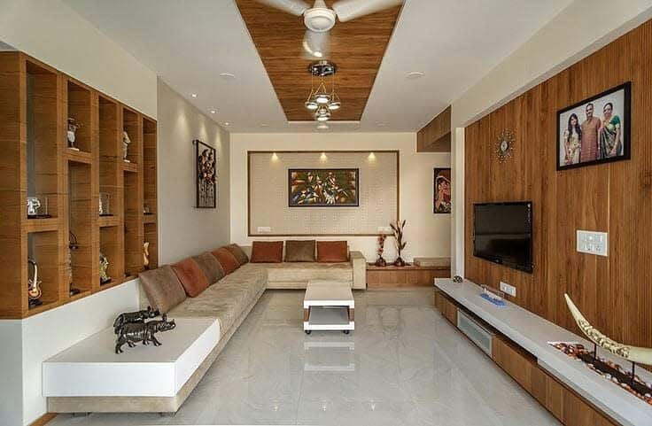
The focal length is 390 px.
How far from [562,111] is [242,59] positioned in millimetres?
2928

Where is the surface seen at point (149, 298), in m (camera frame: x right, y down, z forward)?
(-1.75, 0.84, 3.81)

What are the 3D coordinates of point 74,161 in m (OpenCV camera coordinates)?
(-1.98, -0.41, 3.04)

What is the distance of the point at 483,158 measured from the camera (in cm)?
468

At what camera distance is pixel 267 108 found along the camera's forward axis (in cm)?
575

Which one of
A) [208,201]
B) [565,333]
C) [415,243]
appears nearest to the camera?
[565,333]

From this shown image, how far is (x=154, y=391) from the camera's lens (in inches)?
102

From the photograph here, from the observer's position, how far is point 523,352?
3.10 meters

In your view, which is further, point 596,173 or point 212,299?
point 212,299

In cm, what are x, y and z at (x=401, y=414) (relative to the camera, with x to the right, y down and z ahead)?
(53, 142, 271)

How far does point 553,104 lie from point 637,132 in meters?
1.00

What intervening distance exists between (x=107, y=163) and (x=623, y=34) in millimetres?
4143

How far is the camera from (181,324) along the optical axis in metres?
3.44

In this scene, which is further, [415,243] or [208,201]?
[415,243]

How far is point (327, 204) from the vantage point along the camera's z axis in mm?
7762

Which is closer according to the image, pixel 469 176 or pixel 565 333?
pixel 565 333

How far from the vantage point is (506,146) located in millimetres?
4090

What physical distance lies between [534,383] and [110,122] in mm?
4193

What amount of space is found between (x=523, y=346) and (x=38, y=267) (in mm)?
3706

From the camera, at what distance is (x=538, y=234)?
349 cm

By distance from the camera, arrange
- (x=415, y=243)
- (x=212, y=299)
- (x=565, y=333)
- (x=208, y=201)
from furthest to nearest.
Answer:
1. (x=415, y=243)
2. (x=208, y=201)
3. (x=212, y=299)
4. (x=565, y=333)

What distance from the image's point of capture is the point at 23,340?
2.46 meters

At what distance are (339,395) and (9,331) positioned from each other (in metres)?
2.28
